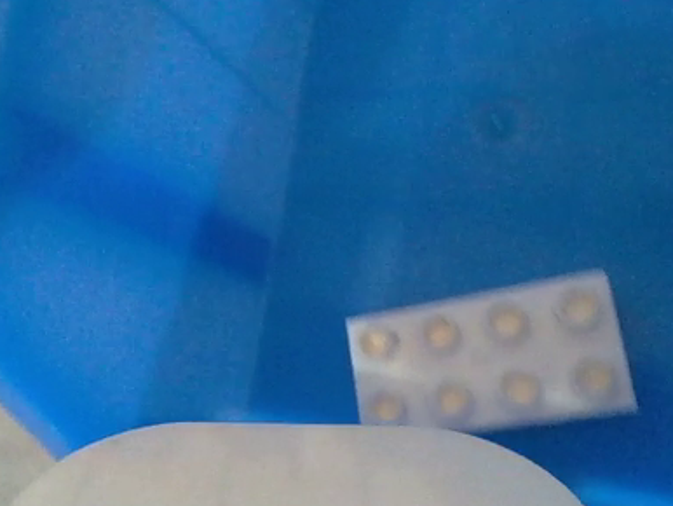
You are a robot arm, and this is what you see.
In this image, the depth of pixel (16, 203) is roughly 0.121 m.
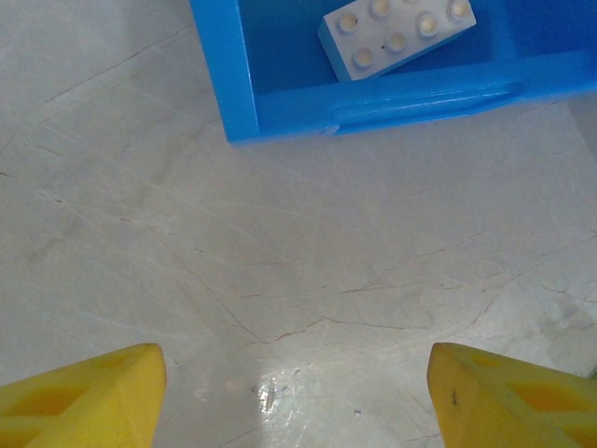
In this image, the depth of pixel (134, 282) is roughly 0.187 m.
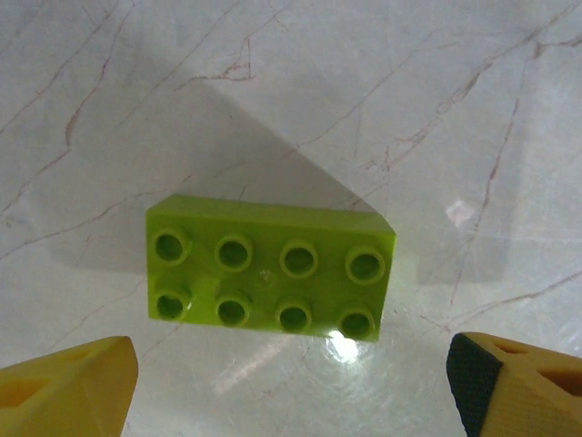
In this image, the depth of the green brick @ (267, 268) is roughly 0.091 m.
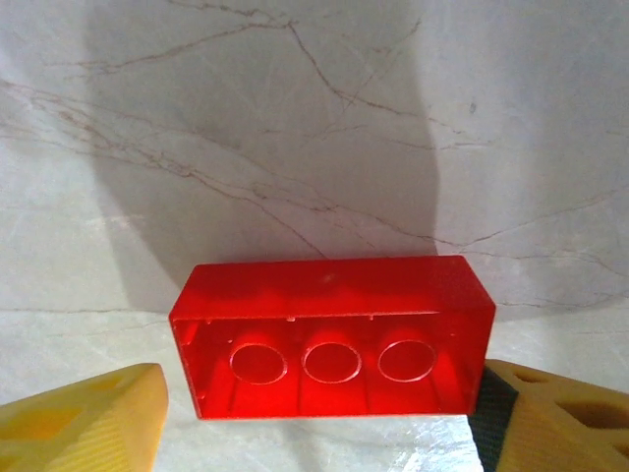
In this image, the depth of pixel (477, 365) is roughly 0.083 m.
